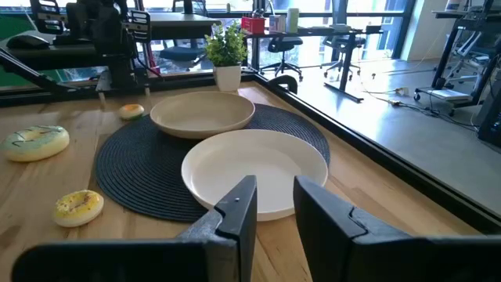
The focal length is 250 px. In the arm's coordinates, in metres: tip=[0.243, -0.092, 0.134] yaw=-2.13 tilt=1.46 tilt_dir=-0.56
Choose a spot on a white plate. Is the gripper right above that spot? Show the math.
White plate: pixel (267, 153)
Where the gripper would land: below the picture
Offset right in the picture ≈ 0.007 m
Offset up in the picture ≈ 0.265 m
Picture right, in the arm's axes = (cos(yaw), sin(yaw)) = (cos(-2.13), sin(-2.13)) = (-0.531, -0.848)
Picture up, in the arm's axes = (-sin(yaw), cos(yaw)) = (0.848, -0.531)
Move = offset right × picture right + offset up × picture up = 0.007 × (-0.531, -0.848) + 0.265 × (0.848, -0.531) = (0.221, -0.147) m
New position = tip + move = (0.243, -0.092) + (0.221, -0.147) = (0.464, -0.239) m
Length of the move = √(0.221² + (-0.147)²) = 0.265 m
Lined up (within 0.02 m)? 0.265 ≥ 0.02, so no
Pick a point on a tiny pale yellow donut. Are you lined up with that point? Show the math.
Tiny pale yellow donut: pixel (79, 207)
Where the gripper would land: below the picture
Offset right in the picture ≈ -0.207 m
Offset up in the picture ≈ 0.124 m
Picture right, in the arm's axes = (cos(yaw), sin(yaw)) = (cos(-2.13), sin(-2.13)) = (-0.531, -0.848)
Picture up, in the arm's axes = (-sin(yaw), cos(yaw)) = (0.848, -0.531)
Move = offset right × picture right + offset up × picture up = -0.207 × (-0.531, -0.848) + 0.124 × (0.848, -0.531) = (0.215, 0.110) m
New position = tip + move = (0.243, -0.092) + (0.215, 0.110) = (0.458, 0.018) m
Length of the move = √(0.215² + 0.110²) = 0.242 m
Lined up (within 0.02 m)? 0.242 ≥ 0.02, so no
